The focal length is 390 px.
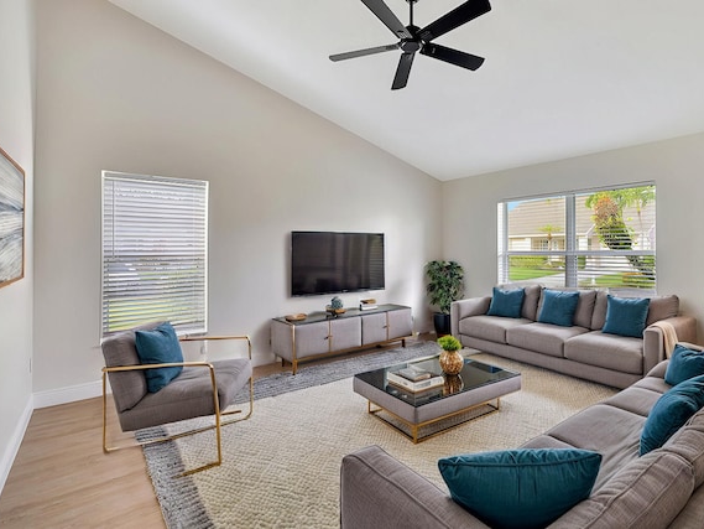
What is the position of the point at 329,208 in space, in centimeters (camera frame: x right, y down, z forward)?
(-29, -74, 514)

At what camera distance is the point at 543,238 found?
520 centimetres

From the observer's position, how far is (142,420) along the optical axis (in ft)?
8.23

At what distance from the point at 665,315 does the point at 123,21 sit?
19.8 ft

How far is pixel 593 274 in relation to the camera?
4712mm

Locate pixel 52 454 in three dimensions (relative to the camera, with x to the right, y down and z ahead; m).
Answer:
(-2.05, 1.29, 2.69)

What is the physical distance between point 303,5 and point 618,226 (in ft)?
13.4

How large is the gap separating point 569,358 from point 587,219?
6.25 feet

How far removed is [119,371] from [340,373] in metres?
2.28

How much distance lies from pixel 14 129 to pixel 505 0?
138 inches

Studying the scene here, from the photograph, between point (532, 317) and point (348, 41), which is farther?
point (532, 317)

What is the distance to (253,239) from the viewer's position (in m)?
4.53

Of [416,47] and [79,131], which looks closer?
[416,47]

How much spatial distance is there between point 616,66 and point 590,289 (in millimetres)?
2617

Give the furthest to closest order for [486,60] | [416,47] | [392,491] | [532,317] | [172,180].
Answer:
1. [532,317]
2. [172,180]
3. [486,60]
4. [416,47]
5. [392,491]

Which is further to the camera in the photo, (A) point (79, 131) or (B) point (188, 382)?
(A) point (79, 131)

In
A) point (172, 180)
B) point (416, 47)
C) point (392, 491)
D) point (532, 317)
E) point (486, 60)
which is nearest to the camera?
point (392, 491)

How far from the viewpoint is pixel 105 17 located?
146 inches

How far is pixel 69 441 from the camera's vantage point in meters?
2.86

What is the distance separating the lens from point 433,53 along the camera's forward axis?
262 centimetres

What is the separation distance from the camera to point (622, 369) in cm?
343

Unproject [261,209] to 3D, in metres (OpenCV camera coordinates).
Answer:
(-1.06, -0.64, 4.59)

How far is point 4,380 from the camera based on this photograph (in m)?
2.45
